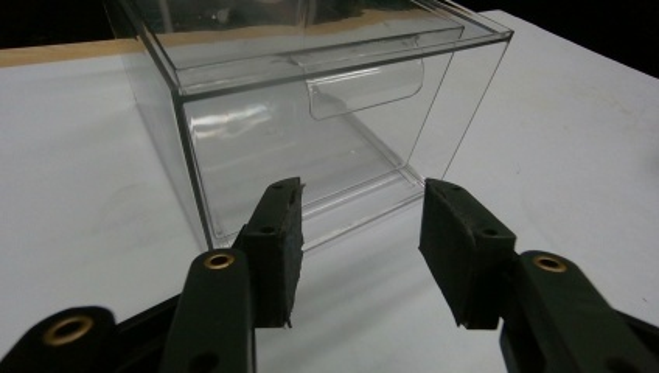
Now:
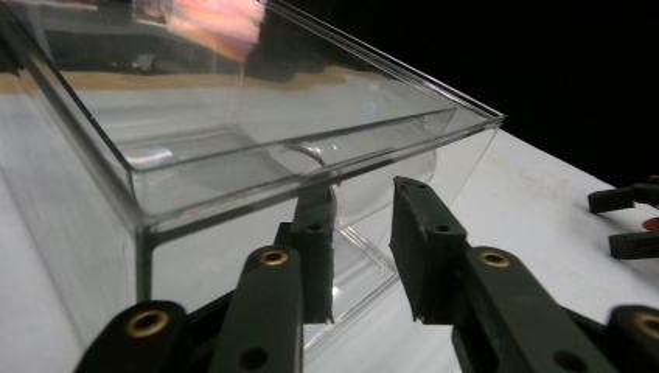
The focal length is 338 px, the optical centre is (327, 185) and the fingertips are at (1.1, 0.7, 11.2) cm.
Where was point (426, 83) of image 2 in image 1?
[447, 7]
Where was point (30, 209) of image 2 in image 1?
[154, 129]
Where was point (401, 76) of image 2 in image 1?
[428, 6]
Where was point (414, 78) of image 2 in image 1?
[439, 5]
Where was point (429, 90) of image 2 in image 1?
[444, 17]
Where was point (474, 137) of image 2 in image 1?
[475, 50]
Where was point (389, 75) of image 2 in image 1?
[419, 7]
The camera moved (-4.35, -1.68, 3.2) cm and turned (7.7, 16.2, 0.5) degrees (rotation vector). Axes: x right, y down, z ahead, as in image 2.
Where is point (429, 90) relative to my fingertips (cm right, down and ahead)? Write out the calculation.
Same point in image 1: (444, 17)
Lens distortion: small
Corrected for the turn = (444, 17) rotated by (-7.7, -16.2, -0.5) degrees = (340, 77)
Parallax in x = 340 − 429 = -89 px
Pixels from centre = 340 − 327 = 13 px
Depth = (focal length × move right − pixels from centre × move ahead) ÷ parallax = (338 × (-4.35) − 13 × 3.2) ÷ (-89) = (-1470.3 − 41.6) ÷ (-89) = -1511.9 ÷ (-89) = 17.0 cm
Right of the camera = (x − centre x) × depth ÷ focal length = (429 − 327) × 17.0 ÷ 338 = 5.1 cm
Down from the camera = (y − centre y) × depth ÷ focal length = (90 − 185) × 17.0 ÷ 338 = -4.8 cm
From the fingertips = (right, down, depth) − fingertips = (5.1, -4.8, 17.0) − (1.1, 0.7, 11.2) = (4.0, -5.5, 5.8) cm
Between the fingers? no
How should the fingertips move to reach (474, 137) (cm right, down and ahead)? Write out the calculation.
Same point in image 1: (475, 50)
Lens distortion: small
Corrected for the turn = (475, 50) rotated by (-7.7, -16.2, -0.5) degrees = (367, 108)
Parallax in x = 367 − 474 = -107 px
Pixels from centre = 367 − 327 = 40 px
Depth = (focal length × move right − pixels from centre × move ahead) ÷ parallax = (338 × (-4.35) − 40 × 3.2) ÷ (-107) = (-1470.3 − 128) ÷ (-107) = -1598.3 ÷ (-107) = 14.9 cm
Right of the camera = (x − centre x) × depth ÷ focal length = (474 − 327) × 14.9 ÷ 338 = 6.5 cm
Down from the camera = (y − centre y) × depth ÷ focal length = (137 − 185) × 14.9 ÷ 338 = -2.1 cm
From the fingertips = (right, down, depth) − fingertips = (6.5, -2.1, 14.9) − (1.1, 0.7, 11.2) = (5.4, -2.8, 3.7) cm
Between the fingers? no
